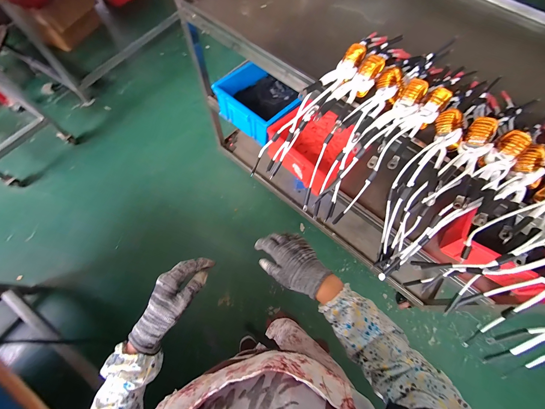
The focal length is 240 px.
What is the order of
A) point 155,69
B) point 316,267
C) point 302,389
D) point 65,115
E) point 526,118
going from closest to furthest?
point 302,389, point 316,267, point 526,118, point 65,115, point 155,69

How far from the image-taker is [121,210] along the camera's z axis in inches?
59.46

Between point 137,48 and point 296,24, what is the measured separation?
1.409 meters

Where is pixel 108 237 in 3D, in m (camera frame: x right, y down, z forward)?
(-0.997, 0.197, 1.428)

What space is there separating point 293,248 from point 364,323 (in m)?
0.153

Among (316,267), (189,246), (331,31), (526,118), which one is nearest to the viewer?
(316,267)

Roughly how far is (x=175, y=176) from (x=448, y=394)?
1.616 meters

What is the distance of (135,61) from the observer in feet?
6.188

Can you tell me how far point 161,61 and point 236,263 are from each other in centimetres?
184.3

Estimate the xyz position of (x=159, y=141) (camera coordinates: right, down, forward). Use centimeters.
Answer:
(-80.8, -45.1, 168.3)

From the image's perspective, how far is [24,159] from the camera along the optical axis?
1442 millimetres

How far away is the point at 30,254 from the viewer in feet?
4.405

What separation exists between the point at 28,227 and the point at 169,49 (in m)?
1.684

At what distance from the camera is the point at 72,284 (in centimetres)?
132.2

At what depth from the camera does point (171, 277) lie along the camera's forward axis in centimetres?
38.5

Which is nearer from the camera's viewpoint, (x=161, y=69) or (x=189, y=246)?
(x=189, y=246)

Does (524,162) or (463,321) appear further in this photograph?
(463,321)

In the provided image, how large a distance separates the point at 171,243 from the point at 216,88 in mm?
963

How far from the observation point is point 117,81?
1842mm

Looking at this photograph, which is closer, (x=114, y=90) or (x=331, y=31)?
(x=331, y=31)

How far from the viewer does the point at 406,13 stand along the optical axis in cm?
97.6

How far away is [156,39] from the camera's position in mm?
1917

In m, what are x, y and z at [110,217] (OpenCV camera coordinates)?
(-1.031, 0.079, 1.493)
